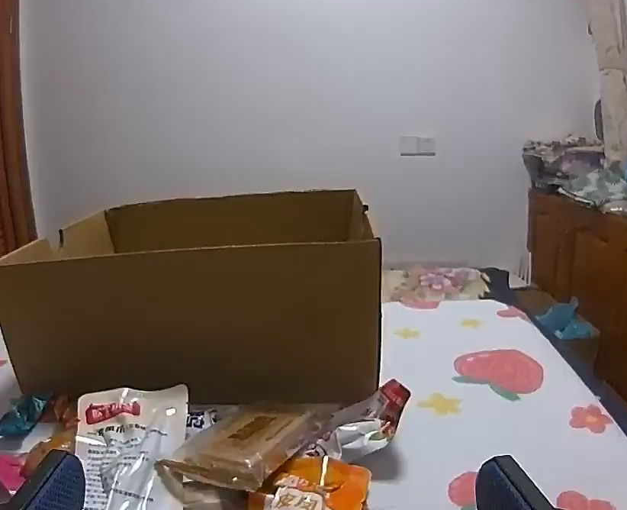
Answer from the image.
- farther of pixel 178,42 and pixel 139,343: pixel 178,42
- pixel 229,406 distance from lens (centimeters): 31
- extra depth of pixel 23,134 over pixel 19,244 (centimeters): 78
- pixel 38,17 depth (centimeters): 197
